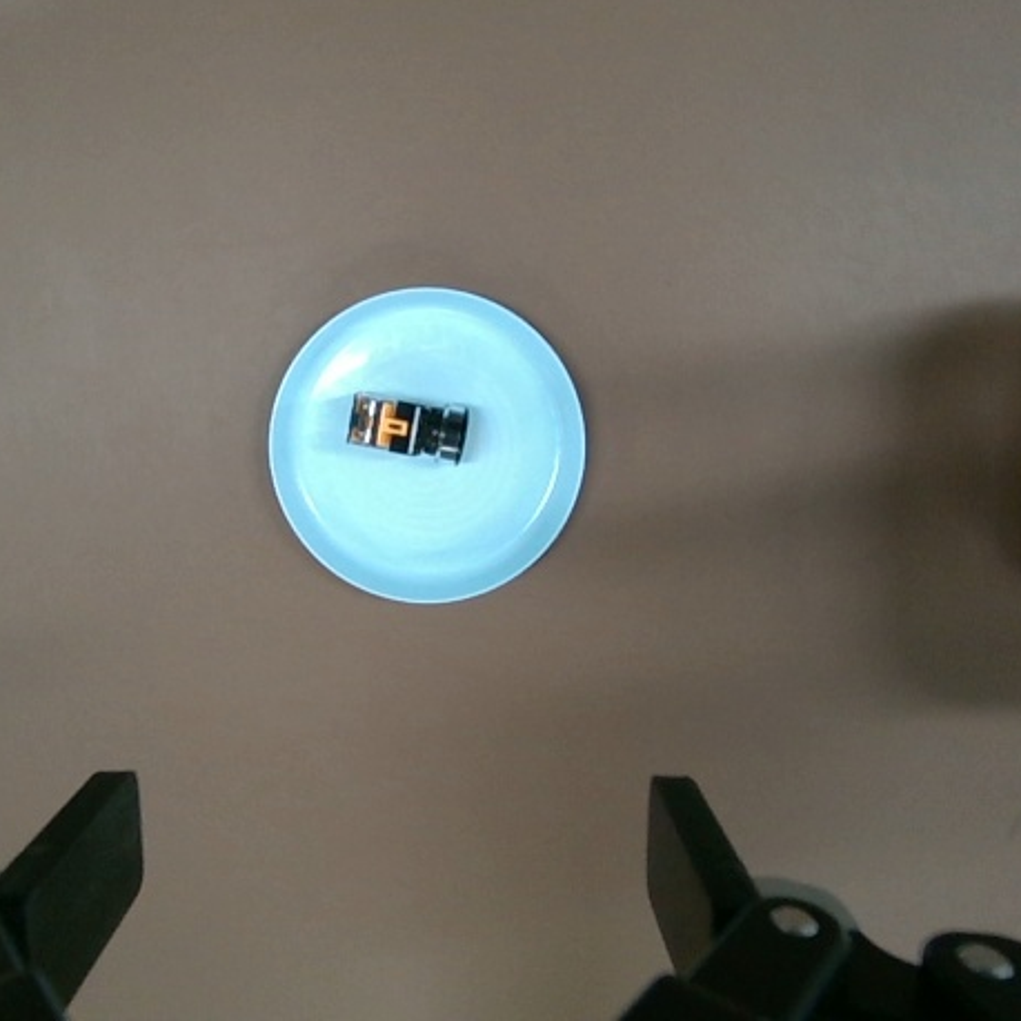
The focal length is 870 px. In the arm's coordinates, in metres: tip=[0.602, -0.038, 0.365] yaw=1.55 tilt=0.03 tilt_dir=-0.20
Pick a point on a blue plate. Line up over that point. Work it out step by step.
Blue plate: pixel (414, 530)
Where the gripper would land: (436, 528)
Gap right in the image ≈ -0.013 m
Gap up in the image ≈ 0.000 m
Image right, in the arm's axes = (cos(yaw), sin(yaw)) = (cos(1.55), sin(1.55)) = (0.021, 1.000)
Image up, in the arm's axes = (-sin(yaw), cos(yaw)) = (-1.000, 0.021)
Move = gap right × image right + gap up × image up = -0.013 × (0.021, 1.000) + 0.000 × (-1.000, 0.021) = (0.000, -0.013) m
Goal = tip + move = (0.602, -0.038) + (0.000, -0.013) = (0.602, -0.051) m
Distance to move = √(0.000² + (-0.013)²) = 0.013 m
Lined up before the move (within 0.02 m)? 0.013 < 0.02, so yes
